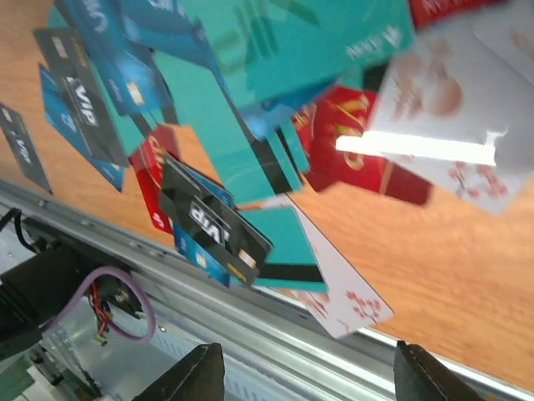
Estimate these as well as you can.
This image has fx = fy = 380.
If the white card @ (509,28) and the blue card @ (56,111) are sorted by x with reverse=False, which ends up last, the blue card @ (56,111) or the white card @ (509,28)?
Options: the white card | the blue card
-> the white card
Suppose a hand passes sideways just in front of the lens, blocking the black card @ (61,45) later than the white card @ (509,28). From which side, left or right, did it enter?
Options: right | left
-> right
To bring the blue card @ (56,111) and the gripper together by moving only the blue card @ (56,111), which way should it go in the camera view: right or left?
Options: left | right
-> right
